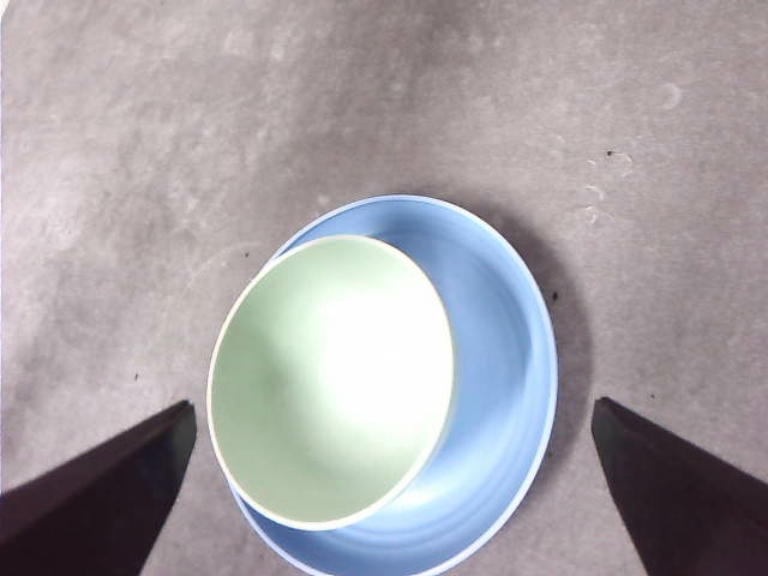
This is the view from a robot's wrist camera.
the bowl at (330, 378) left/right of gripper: Left.
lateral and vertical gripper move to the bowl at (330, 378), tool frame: 1.3 in to the left, 3.0 in down.
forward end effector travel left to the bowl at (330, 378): 5.7 in.
